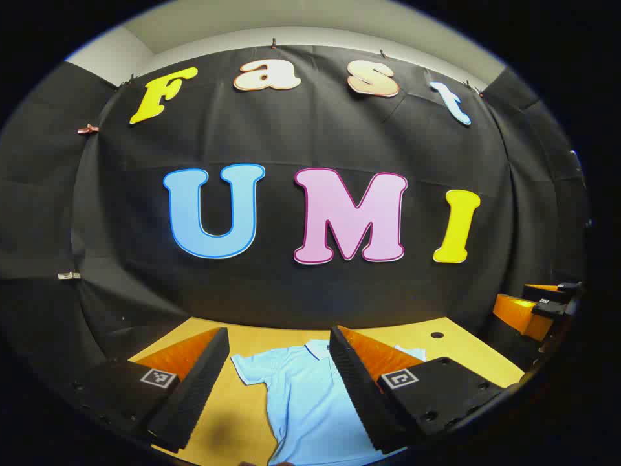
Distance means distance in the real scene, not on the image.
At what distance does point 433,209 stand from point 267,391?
76.9 centimetres

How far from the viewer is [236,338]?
0.590m

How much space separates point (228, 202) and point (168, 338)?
55.9cm

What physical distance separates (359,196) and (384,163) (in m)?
0.154

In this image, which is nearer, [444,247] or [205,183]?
[205,183]

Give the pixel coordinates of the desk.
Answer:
(453, 340)

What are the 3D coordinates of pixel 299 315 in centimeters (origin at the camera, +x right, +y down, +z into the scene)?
(-3.1, 32.0, 66.9)

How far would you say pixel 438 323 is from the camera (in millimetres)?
665

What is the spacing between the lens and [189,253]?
1.875 feet

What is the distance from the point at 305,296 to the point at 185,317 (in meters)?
0.503

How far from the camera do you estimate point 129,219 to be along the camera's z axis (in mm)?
525

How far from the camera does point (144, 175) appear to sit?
520 mm

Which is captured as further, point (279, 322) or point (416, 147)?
point (279, 322)

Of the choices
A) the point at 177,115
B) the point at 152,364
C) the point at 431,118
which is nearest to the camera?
the point at 152,364

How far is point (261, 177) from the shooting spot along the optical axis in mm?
566

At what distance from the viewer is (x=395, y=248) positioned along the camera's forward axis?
0.625 metres

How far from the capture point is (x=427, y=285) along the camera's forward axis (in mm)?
661

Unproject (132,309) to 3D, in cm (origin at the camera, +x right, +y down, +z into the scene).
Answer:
(-66.3, 33.1, 52.7)
